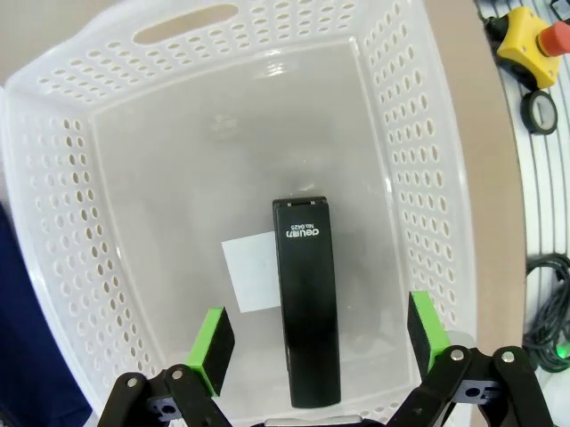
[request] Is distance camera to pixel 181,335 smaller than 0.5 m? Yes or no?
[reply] Yes
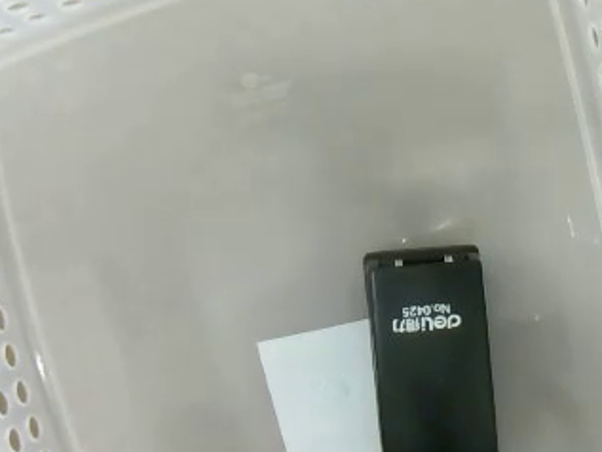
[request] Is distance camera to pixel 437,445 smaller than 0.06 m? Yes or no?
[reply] No
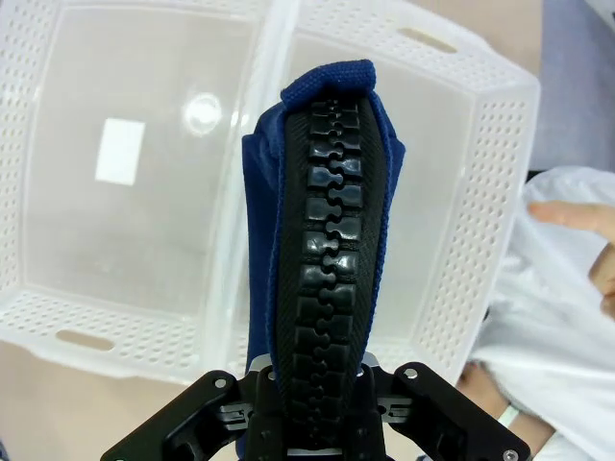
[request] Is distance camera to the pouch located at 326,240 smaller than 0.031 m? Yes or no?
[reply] No
